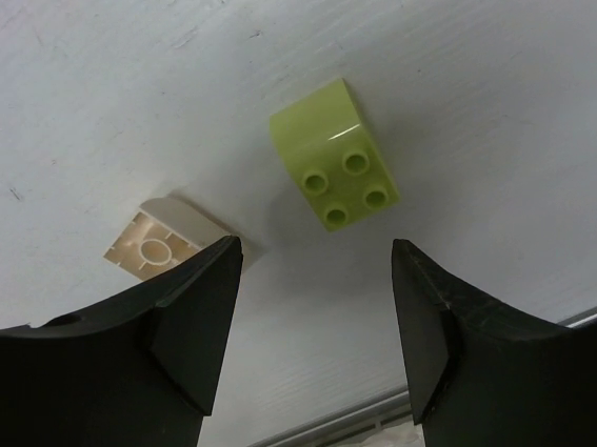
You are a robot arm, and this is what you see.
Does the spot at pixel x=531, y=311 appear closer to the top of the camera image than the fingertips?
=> no
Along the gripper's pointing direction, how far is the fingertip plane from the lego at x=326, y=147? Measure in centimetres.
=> 2.4 centimetres
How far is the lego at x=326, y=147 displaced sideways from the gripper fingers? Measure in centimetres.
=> 0.4 centimetres right
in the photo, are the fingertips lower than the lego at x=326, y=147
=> yes
